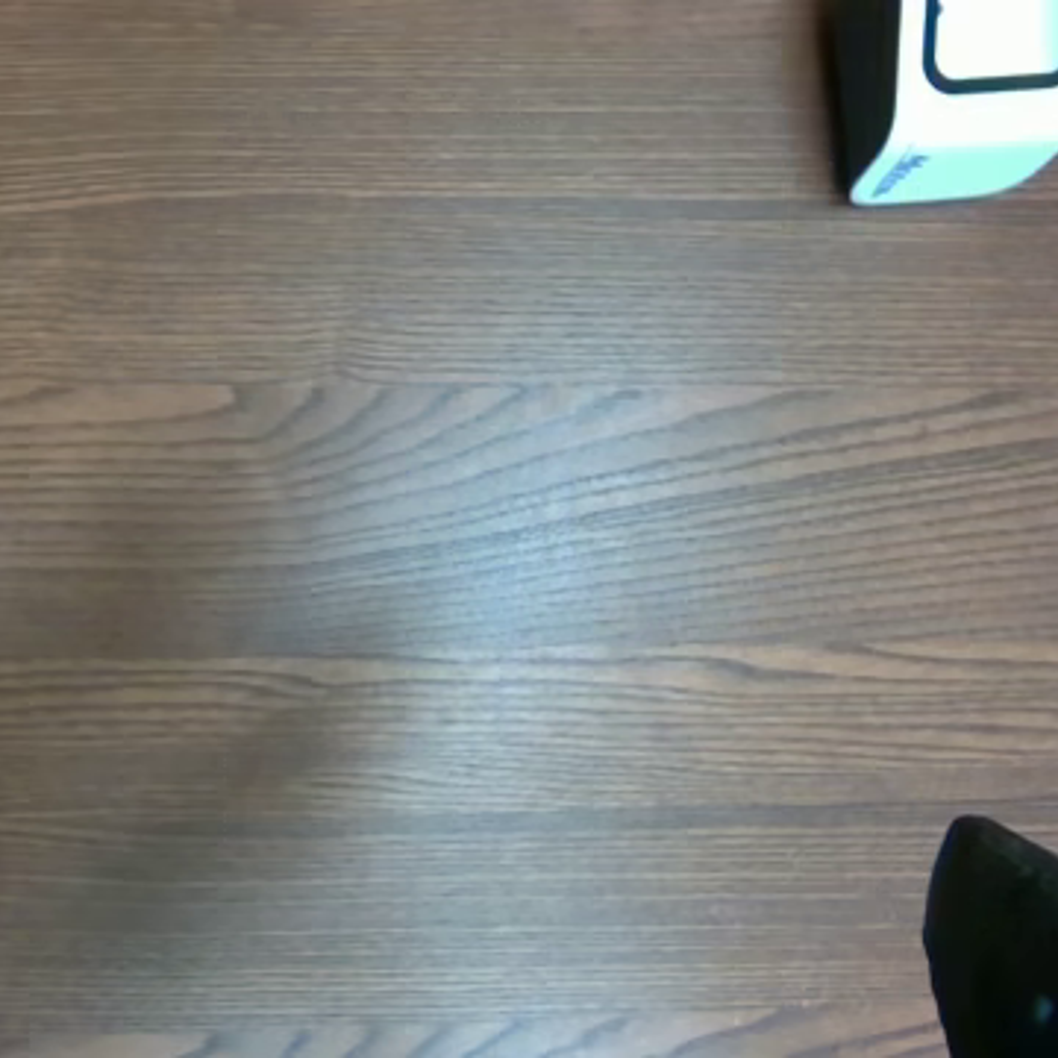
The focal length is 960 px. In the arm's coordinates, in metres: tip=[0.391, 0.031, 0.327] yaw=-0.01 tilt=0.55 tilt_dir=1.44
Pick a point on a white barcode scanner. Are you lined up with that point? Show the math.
White barcode scanner: at (965, 72)
Going straight down, the gripper lands at: (350, 675)
Offset right in the image ≈ 0.249 m
Offset up in the image ≈ 0.257 m
Image right, in the arm's axes = (cos(yaw), sin(yaw)) = (cos(-0.01), sin(-0.01)) = (1.000, -0.010)
Image up, in the arm's axes = (-sin(yaw), cos(yaw)) = (0.010, 1.000)
Move = offset right × image right + offset up × image up = 0.249 × (1.000, -0.010) + 0.257 × (0.010, 1.000) = (0.252, 0.255) m
New position = tip + move = (0.391, 0.031) + (0.252, 0.255) = (0.643, 0.286) m
Length of the move = √(0.252² + 0.255²) = 0.359 m
Lined up (within 0.02 m)? 0.359 ≥ 0.02, so no
